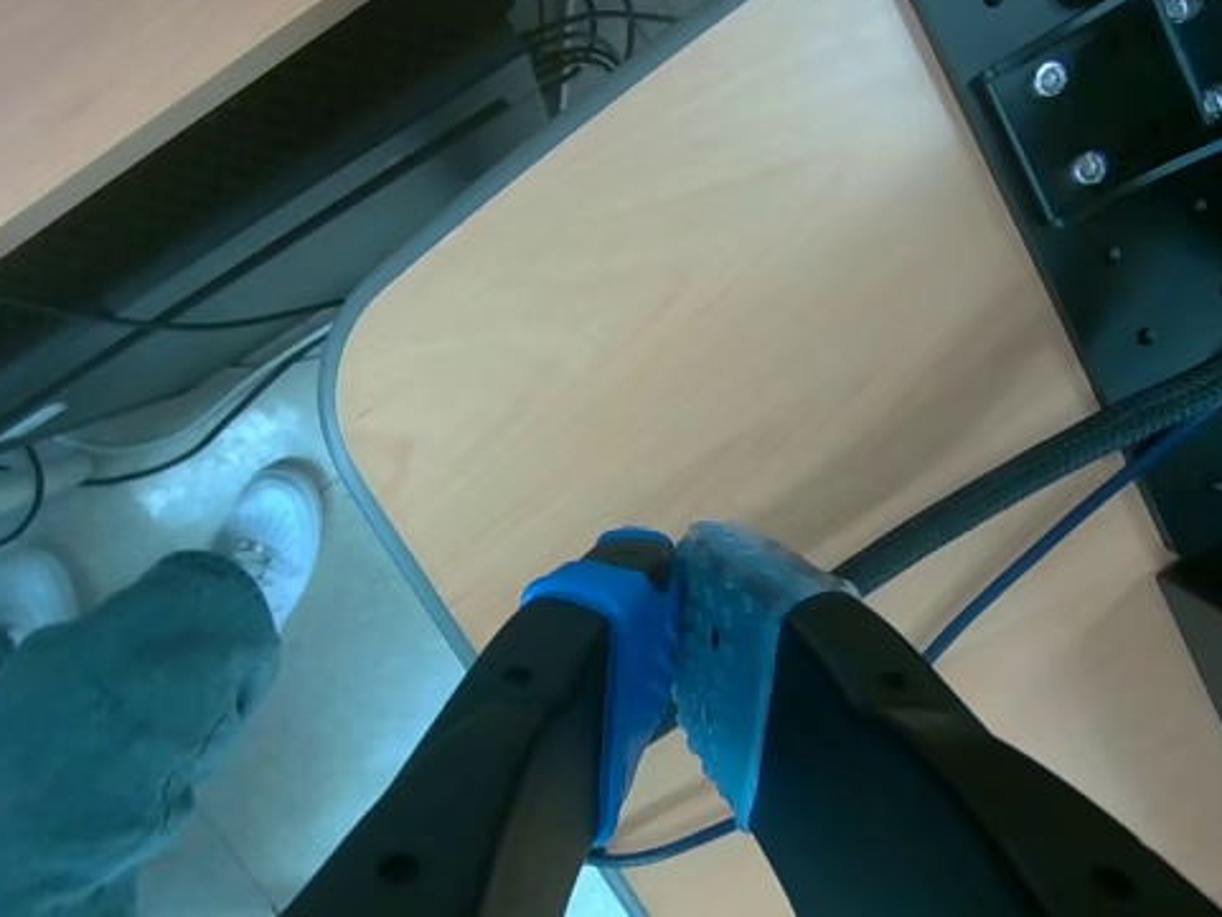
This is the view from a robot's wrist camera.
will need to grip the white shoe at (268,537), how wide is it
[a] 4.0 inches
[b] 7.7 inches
a
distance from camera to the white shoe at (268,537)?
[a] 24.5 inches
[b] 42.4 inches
b
